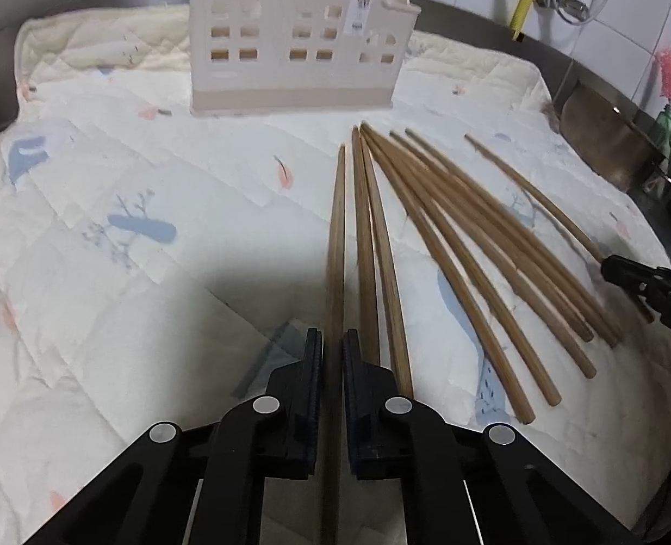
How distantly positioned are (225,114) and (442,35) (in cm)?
31.3

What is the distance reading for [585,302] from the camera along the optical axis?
7.08 inches

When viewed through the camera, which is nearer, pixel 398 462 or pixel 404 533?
pixel 398 462

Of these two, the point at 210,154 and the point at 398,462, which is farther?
the point at 210,154

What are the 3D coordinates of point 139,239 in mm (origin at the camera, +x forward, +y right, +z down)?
(156, -104, -16)

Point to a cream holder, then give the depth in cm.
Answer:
(297, 39), 20.7 cm

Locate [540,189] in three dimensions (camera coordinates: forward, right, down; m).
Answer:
(0.263, 0.191, -0.075)

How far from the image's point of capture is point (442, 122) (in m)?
0.303

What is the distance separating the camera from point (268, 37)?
199 mm

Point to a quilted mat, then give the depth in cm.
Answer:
[112,338], 12.2 cm

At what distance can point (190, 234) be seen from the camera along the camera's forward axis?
16.4cm

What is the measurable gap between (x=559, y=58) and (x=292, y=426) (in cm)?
67.9

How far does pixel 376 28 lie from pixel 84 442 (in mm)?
323

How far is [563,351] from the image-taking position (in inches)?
6.17

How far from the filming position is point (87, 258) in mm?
141

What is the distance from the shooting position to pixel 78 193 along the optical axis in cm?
16.4

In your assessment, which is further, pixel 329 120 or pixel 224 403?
pixel 329 120

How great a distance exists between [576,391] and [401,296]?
11.7cm

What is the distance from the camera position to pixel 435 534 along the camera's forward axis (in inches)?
1.63
